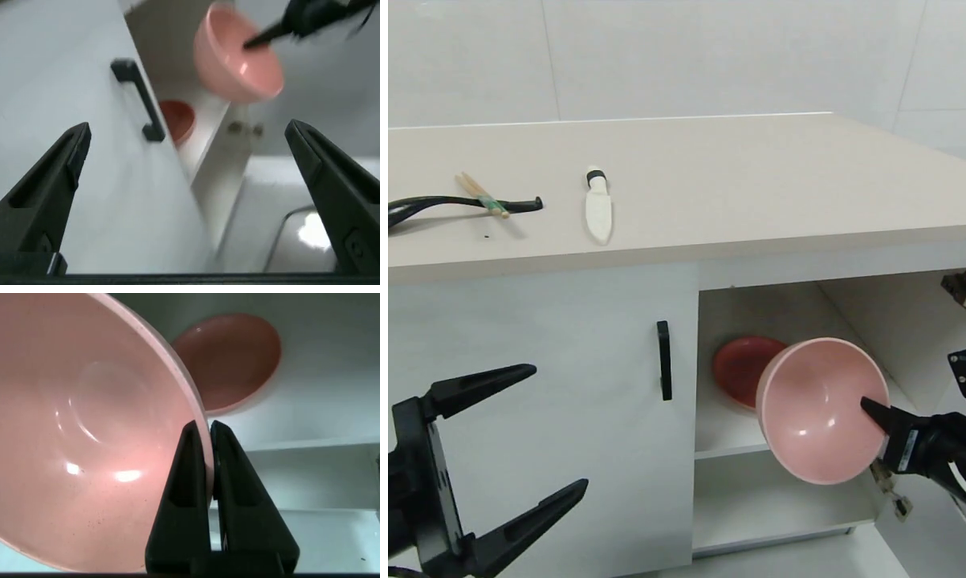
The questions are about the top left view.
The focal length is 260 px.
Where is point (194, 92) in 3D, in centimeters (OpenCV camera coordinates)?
(1.0, -12.6, 66.6)

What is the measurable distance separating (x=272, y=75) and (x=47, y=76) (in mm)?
386

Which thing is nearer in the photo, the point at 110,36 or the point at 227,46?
the point at 110,36

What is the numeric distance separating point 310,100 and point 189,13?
37.3 centimetres

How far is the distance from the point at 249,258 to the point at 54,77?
2.367 feet

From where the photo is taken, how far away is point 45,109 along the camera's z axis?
0.541ft

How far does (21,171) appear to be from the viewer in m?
0.153

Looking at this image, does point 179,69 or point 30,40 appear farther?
point 179,69

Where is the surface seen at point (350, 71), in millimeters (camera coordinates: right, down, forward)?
(367, -162, 618)

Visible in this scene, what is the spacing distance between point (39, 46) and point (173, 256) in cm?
30.1

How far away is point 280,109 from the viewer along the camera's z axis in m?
0.714

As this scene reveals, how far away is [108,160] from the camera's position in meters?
0.223

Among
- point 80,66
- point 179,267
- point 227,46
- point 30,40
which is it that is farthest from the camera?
point 227,46

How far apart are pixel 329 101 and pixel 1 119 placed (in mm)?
710

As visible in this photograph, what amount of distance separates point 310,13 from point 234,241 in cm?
62.1

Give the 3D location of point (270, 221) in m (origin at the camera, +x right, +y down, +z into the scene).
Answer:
(0.245, 0.242, 0.805)

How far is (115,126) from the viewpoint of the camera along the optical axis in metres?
0.228

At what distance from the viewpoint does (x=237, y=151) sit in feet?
2.783

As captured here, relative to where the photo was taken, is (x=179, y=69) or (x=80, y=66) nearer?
(x=80, y=66)

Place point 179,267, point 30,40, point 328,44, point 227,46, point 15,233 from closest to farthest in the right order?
point 15,233
point 30,40
point 179,267
point 227,46
point 328,44

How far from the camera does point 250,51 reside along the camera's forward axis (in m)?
0.474

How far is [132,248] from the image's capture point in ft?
0.871

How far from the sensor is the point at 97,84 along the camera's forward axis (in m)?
0.204
